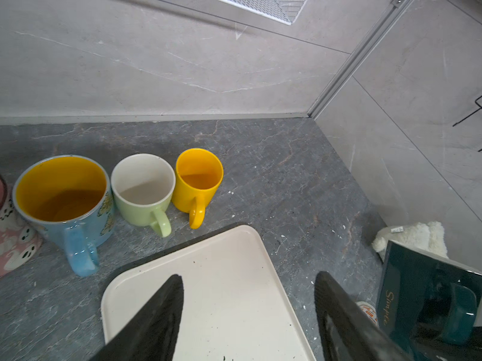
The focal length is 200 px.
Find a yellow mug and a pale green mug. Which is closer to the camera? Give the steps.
Yellow mug: at (198, 166), depth: about 38.9 cm
Pale green mug: at (142, 176), depth: about 33.0 cm
Depths: 33.0 < 38.9
Closer: pale green mug
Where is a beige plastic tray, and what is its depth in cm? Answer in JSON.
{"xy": [239, 317], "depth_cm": 33.7}
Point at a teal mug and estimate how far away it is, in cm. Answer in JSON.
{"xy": [62, 191], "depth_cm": 28.1}
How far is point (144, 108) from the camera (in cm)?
48.4
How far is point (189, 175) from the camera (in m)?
0.407
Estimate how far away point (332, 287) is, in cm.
7.8
